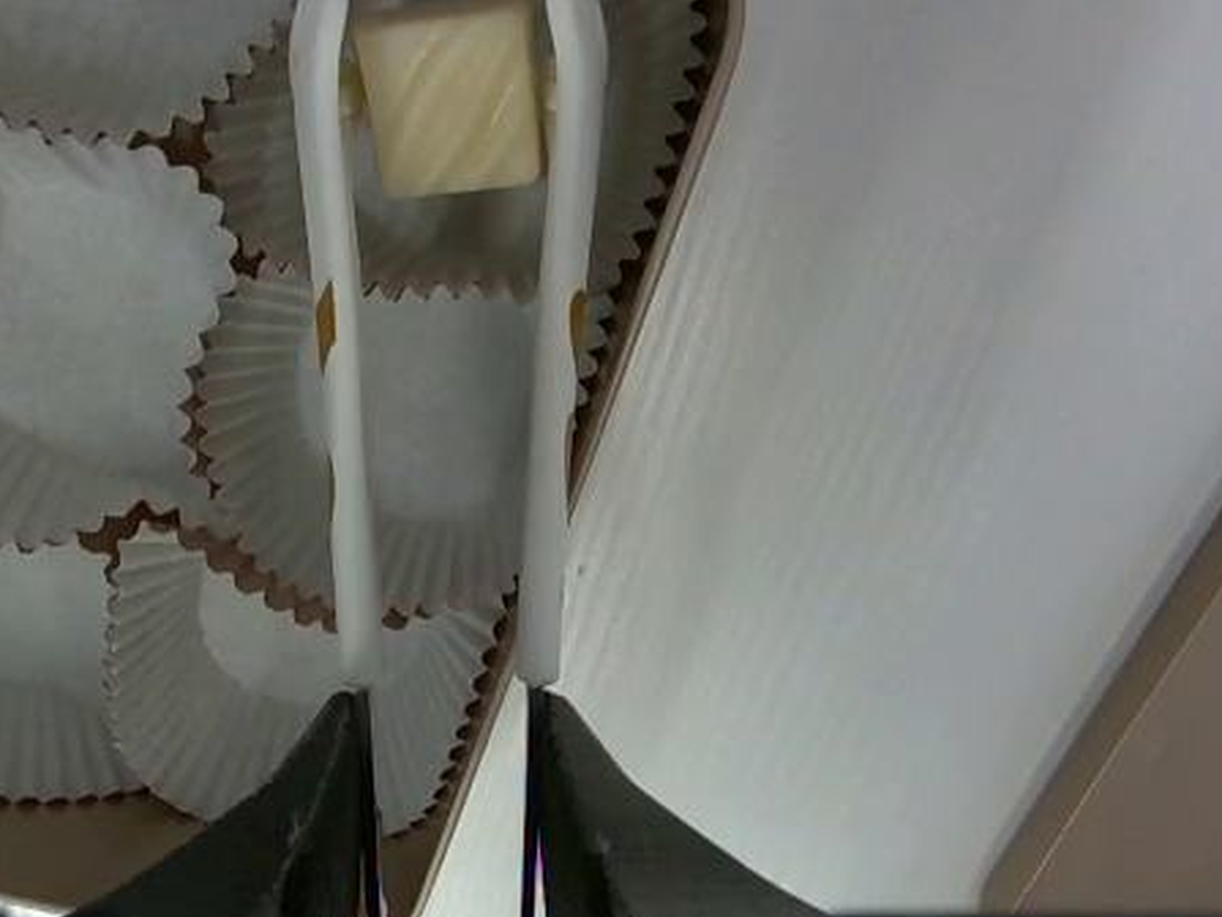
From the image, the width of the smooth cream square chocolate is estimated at 23 mm.
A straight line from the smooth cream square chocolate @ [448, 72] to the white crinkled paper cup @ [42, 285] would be 98 mm long.
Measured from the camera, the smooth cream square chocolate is 136 mm away.
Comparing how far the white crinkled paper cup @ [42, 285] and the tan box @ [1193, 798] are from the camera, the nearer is the white crinkled paper cup.
